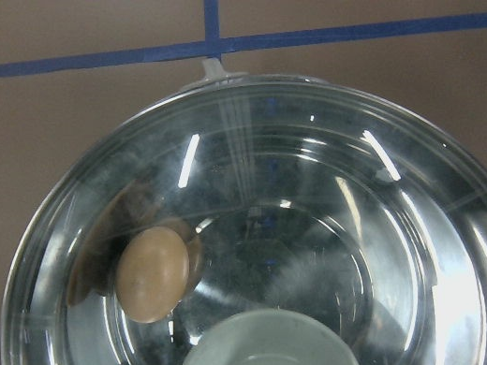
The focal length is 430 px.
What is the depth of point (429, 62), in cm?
30.0
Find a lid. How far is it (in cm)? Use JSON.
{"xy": [311, 198], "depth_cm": 27.0}
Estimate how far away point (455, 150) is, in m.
0.183
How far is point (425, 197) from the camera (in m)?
0.208
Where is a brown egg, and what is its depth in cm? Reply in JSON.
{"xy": [153, 270], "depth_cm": 24.9}
